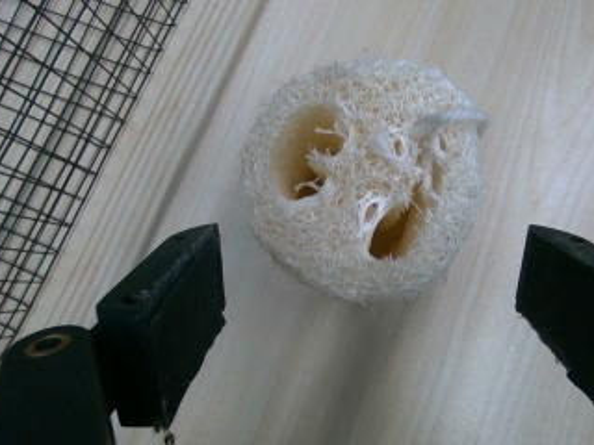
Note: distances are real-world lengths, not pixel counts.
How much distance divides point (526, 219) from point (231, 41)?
0.157 meters

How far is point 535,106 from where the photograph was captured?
169mm

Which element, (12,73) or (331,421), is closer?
(331,421)

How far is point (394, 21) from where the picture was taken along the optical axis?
0.184m

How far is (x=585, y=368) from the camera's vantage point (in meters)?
0.071

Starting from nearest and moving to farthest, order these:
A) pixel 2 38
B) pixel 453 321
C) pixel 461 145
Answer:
pixel 461 145 → pixel 453 321 → pixel 2 38

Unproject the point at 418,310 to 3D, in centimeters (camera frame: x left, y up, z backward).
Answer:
(-5.1, -3.7, -16.4)

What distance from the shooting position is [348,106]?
9.8 centimetres

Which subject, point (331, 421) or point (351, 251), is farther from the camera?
point (331, 421)

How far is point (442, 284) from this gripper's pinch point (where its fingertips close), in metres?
0.069

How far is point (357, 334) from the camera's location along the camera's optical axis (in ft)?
0.546

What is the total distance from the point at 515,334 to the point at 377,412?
0.212ft

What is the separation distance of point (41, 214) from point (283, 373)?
0.131 metres

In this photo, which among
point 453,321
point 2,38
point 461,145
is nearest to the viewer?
point 461,145

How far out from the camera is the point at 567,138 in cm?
16.5

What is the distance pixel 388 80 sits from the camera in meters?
0.096

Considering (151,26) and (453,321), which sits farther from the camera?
(151,26)

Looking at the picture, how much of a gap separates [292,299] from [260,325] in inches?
0.68

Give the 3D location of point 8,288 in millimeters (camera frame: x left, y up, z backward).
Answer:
(128, -29, -192)

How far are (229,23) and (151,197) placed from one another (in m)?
0.091

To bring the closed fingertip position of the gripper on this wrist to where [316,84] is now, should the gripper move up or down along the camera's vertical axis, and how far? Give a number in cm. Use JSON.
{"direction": "up", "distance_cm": 4.2}

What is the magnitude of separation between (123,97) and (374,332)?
158 millimetres

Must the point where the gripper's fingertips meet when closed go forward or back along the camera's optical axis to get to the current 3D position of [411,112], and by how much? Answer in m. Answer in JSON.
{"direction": "back", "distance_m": 0.018}

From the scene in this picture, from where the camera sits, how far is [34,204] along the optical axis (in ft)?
0.644

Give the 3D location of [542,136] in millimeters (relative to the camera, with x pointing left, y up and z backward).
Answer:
(-108, 38, -167)

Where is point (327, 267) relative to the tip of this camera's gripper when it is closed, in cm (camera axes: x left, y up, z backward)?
(1.3, -0.4, 1.2)

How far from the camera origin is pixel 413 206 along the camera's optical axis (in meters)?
0.095
